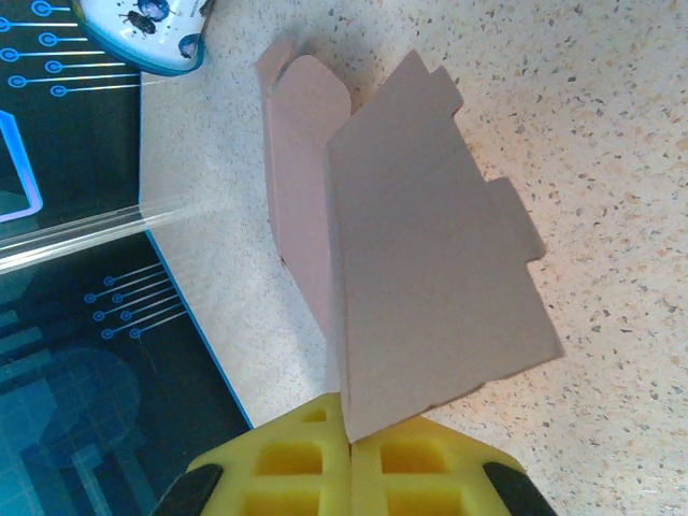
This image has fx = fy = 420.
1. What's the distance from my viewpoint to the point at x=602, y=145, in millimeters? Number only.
160
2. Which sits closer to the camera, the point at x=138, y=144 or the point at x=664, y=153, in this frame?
point at x=664, y=153
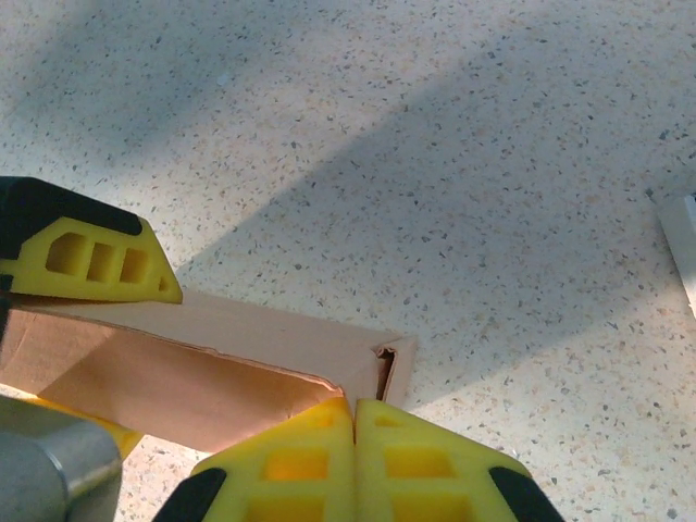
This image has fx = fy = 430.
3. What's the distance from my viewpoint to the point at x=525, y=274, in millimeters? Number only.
211
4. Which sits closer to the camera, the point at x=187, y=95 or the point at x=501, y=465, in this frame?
point at x=501, y=465
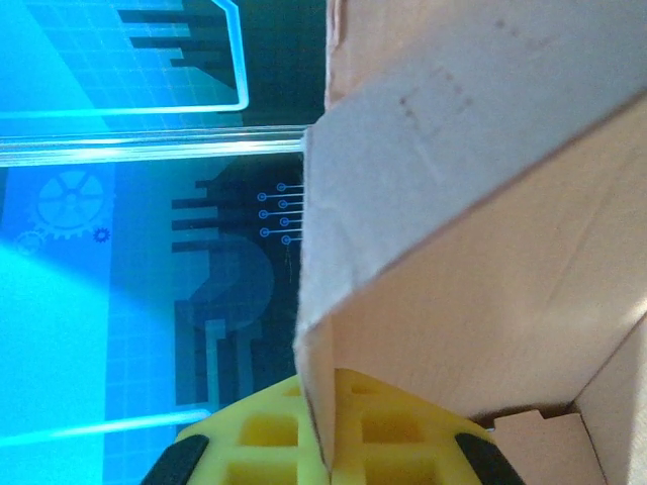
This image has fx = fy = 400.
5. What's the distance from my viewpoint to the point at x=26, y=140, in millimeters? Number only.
719
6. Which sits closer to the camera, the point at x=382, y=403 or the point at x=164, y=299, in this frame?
point at x=382, y=403
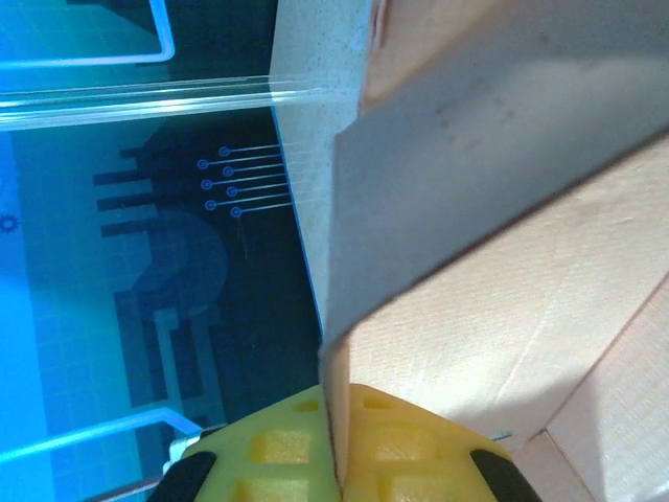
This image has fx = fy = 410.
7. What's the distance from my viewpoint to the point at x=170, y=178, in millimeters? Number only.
678
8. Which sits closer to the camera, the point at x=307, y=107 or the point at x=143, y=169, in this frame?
point at x=307, y=107
